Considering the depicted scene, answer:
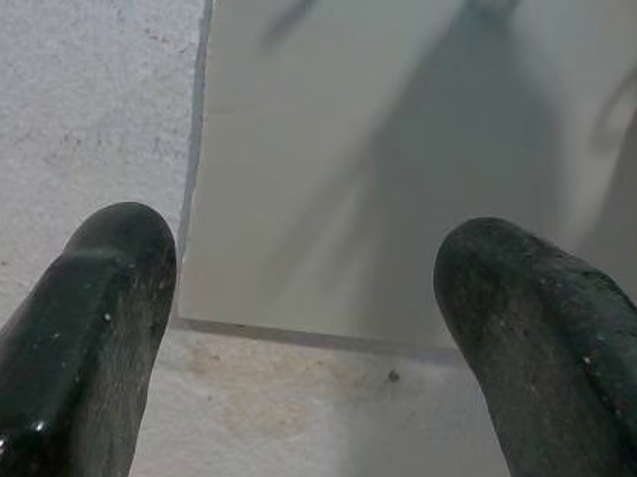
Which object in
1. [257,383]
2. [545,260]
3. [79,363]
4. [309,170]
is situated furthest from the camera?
[257,383]

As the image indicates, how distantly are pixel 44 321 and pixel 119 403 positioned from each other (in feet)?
0.048

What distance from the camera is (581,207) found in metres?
0.240

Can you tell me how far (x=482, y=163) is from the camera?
0.231 m

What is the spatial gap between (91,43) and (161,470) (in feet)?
0.613

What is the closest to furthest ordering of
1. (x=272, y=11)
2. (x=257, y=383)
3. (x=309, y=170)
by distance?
(x=272, y=11)
(x=309, y=170)
(x=257, y=383)

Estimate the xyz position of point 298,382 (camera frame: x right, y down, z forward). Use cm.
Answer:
(-0.9, 6.0, 26.7)

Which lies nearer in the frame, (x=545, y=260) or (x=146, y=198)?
(x=545, y=260)

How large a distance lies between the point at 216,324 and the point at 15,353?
0.631ft

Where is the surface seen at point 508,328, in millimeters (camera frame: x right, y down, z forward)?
(25, 12, 86)

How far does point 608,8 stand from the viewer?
0.212 metres

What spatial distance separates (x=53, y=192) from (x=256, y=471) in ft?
0.500

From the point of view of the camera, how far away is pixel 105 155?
0.220 metres

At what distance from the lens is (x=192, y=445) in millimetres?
277

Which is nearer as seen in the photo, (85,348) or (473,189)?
(85,348)

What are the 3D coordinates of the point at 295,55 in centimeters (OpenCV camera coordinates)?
(-0.8, -6.3, 21.0)

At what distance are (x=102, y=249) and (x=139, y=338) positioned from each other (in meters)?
0.013

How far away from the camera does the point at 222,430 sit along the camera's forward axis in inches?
10.80

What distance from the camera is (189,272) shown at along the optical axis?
0.790ft

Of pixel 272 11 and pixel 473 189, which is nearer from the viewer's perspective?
pixel 272 11

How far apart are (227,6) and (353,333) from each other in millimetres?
136

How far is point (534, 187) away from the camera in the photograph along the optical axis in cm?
23.6

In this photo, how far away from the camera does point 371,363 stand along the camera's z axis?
26.6 centimetres
